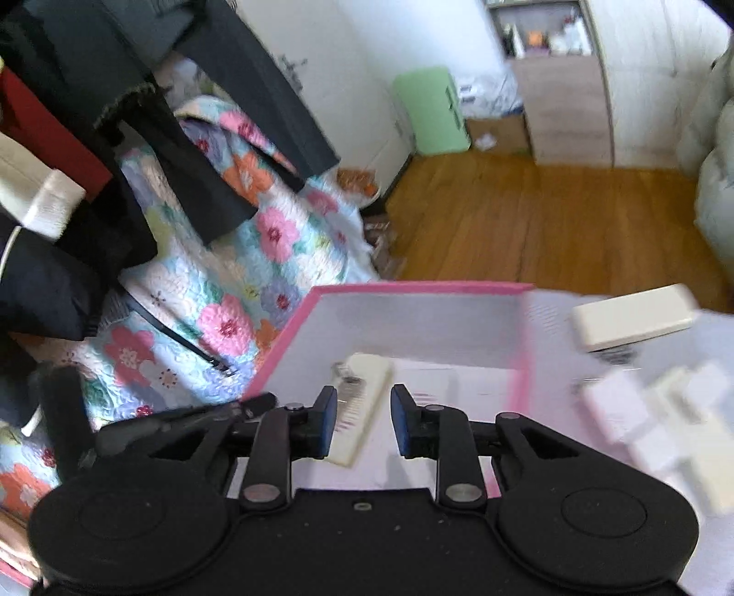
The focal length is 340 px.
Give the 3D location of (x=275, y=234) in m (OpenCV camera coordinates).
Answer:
(-0.258, -0.259, 0.995)

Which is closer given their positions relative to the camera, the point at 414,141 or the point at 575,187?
the point at 575,187

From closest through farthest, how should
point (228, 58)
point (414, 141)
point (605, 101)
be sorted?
point (228, 58), point (605, 101), point (414, 141)

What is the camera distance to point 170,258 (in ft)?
2.185

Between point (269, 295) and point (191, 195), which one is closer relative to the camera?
point (191, 195)

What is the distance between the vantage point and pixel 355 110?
1.696 m

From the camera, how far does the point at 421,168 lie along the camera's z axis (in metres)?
2.070

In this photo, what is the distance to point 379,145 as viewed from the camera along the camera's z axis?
75.09 inches

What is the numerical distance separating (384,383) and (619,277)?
1.125m

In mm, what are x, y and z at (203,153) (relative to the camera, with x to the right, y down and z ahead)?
(-421, -445, 772)

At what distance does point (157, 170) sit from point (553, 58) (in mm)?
1680

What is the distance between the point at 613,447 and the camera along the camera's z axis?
0.666ft

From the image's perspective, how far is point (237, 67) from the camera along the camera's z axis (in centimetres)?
61.7

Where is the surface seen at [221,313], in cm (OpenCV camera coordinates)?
(-33.5, -1.5, 77.9)

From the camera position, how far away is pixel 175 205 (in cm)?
74.3

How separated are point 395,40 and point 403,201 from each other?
1081 millimetres

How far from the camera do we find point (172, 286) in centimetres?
69.4

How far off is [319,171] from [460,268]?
782mm

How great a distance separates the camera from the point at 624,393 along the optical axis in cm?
21.1

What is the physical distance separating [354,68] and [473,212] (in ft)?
3.762

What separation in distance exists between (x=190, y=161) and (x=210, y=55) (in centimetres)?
28.8

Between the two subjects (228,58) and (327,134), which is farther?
(327,134)

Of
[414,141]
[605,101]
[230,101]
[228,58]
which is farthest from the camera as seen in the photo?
[414,141]
